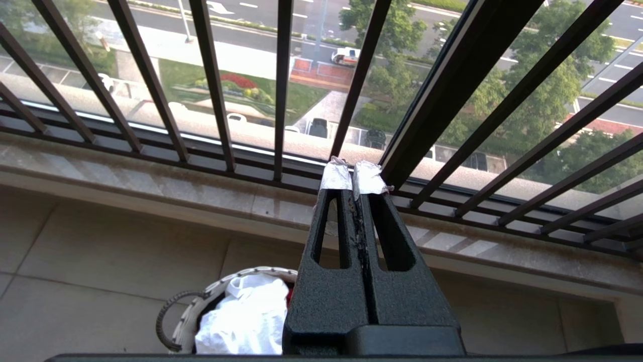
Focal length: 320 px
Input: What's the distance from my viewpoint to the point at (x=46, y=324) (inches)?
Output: 31 in
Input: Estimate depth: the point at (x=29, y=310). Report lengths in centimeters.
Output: 79 cm
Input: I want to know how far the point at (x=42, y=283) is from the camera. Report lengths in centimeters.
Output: 82 cm
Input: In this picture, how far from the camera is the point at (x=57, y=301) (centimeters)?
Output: 80 cm
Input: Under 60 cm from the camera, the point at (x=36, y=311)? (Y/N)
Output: N
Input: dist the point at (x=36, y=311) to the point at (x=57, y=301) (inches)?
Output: 2 in
